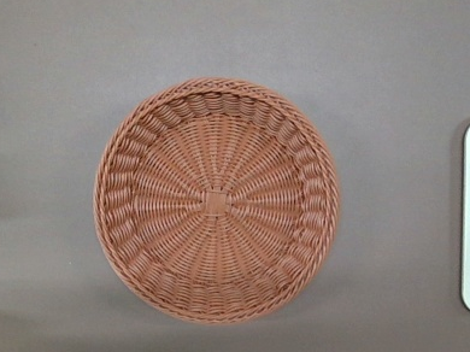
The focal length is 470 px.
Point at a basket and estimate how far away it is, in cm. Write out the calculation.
Pixel: (216, 187)
Edge pixels: (94, 200), (338, 200)
Apparent size = 338 - 94 = 244 px
Actual size ≈ 29.1 cm
Depth = focal length * actual size / apparent size = 470 * 29.1 / 244 = 56.1 cm
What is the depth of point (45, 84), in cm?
59.3
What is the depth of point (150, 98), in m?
0.54
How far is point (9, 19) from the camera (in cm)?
58.1
